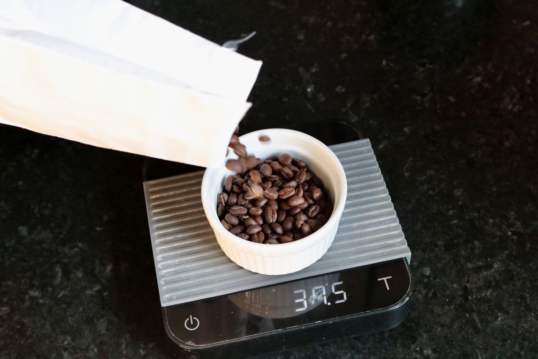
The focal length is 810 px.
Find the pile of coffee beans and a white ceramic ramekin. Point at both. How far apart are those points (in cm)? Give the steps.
Pile of coffee beans: at (272, 199), depth ≈ 50.5 cm
White ceramic ramekin: at (295, 248), depth ≈ 47.6 cm
Gap across the image ≈ 3.1 cm
Depth gap = 50.5 − 47.6 = 2.9 cm
Straight-line distance = √(gap across the image² + depth gap²) = √(3.1² + 2.9²) = 4.2 cm
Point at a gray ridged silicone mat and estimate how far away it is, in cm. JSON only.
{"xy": [223, 276], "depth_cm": 51.0}
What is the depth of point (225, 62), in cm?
41.3
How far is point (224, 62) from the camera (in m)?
0.413
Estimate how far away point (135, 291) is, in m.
0.542
